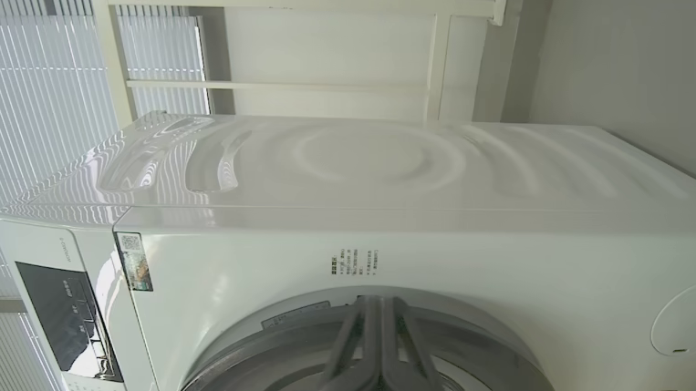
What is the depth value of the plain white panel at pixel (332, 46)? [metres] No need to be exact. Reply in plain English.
The plain white panel at pixel (332, 46) appears at a camera distance of 1.35 m.

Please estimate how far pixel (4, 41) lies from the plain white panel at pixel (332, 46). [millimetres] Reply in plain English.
Straight-line distance, pixel (4, 41) to the plain white panel at pixel (332, 46): 987 mm.

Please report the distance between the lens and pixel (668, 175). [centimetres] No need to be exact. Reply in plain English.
In this image, the depth of pixel (668, 175) is roughly 62 cm.

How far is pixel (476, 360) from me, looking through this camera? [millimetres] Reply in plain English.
The z-distance from the camera to pixel (476, 360) is 429 mm.

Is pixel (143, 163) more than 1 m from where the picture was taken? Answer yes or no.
no

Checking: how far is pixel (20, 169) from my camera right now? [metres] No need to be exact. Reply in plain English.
In camera coordinates, pixel (20, 169) has a depth of 1.58 m.

